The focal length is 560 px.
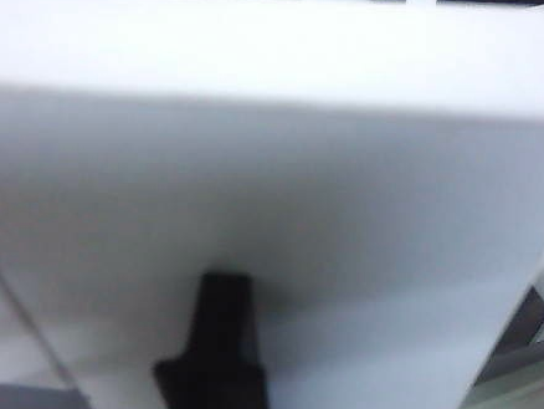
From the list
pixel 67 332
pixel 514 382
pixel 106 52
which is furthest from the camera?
pixel 514 382

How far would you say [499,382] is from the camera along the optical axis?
550 millimetres

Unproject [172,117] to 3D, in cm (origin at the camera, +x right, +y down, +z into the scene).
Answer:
(-0.9, -0.8, 5.4)

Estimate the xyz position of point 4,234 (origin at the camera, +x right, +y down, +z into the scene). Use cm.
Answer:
(-3.0, 0.3, 6.4)

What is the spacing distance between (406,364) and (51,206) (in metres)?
0.055

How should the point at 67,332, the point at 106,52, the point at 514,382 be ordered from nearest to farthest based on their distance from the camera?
the point at 106,52 → the point at 67,332 → the point at 514,382

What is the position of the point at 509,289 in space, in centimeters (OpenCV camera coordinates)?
(3.1, 1.1, 7.3)

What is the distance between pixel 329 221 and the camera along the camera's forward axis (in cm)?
6.3

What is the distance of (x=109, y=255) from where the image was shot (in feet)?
0.217

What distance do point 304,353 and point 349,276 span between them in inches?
0.68

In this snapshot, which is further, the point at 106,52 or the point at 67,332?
the point at 67,332

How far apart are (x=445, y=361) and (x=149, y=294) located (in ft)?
0.148

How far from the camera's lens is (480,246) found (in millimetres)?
67

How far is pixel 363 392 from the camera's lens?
89 millimetres

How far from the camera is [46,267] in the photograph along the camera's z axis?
6.8cm

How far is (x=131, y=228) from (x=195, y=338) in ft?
0.048

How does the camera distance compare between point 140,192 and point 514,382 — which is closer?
point 140,192

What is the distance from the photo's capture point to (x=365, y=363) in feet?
0.273

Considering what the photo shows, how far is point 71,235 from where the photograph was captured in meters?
0.064

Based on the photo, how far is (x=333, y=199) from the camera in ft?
0.200

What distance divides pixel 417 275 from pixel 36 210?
0.045m

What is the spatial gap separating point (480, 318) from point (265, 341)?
0.098ft

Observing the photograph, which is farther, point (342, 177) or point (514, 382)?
point (514, 382)
